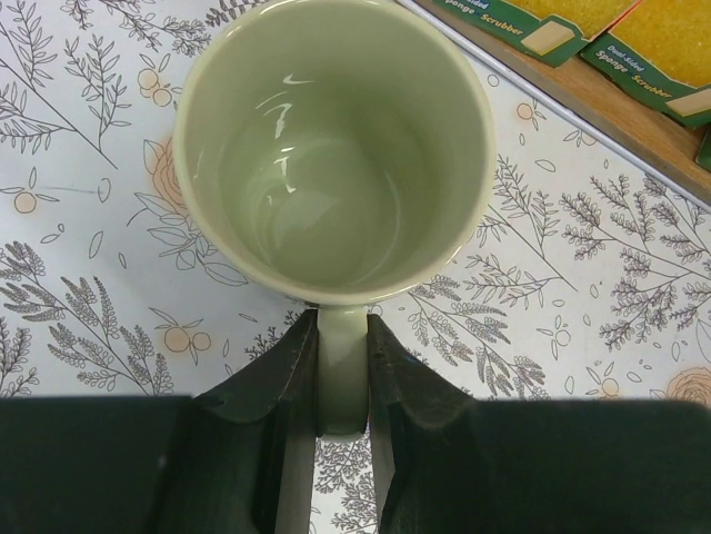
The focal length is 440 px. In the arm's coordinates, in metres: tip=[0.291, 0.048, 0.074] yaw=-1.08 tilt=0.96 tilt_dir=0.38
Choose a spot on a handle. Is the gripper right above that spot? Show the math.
Handle: at (341, 383)
Spot straight below the gripper: (342, 323)
Offset right in the image ≈ -0.004 m
Offset up in the image ≈ -0.015 m
Image right, in the arm's axes = (cos(yaw), sin(yaw)) = (cos(-1.08), sin(-1.08)) = (0.471, -0.882)
Image up, in the arm's axes = (-sin(yaw), cos(yaw)) = (0.882, 0.471)
Move = offset right * image right + offset up * image up = -0.004 * (0.471, -0.882) + (-0.015) * (0.882, 0.471) = (-0.015, -0.004) m
New position = tip + move = (0.291, 0.048) + (-0.015, -0.004) = (0.276, 0.044) m
Length of the move = sqrt((-0.015)^2 + (-0.004)^2) = 0.016 m
Lined up (within 0.02 m)? 0.016 < 0.02, so yes
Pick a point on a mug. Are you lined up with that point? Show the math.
Mug: at (334, 132)
Spot straight below the gripper: (342, 323)
Offset right in the image ≈ -0.002 m
Offset up in the image ≈ 0.073 m
Image right, in the arm's axes = (cos(yaw), sin(yaw)) = (cos(-1.08), sin(-1.08)) = (0.471, -0.882)
Image up, in the arm's axes = (-sin(yaw), cos(yaw)) = (0.882, 0.471)
Move = offset right * image right + offset up * image up = -0.002 * (0.471, -0.882) + 0.073 * (0.882, 0.471) = (0.063, 0.036) m
New position = tip + move = (0.291, 0.048) + (0.063, 0.036) = (0.354, 0.084) m
Length of the move = sqrt(0.063^2 + 0.036^2) = 0.073 m
Lined up (within 0.02 m)? 0.073 >= 0.02, so no
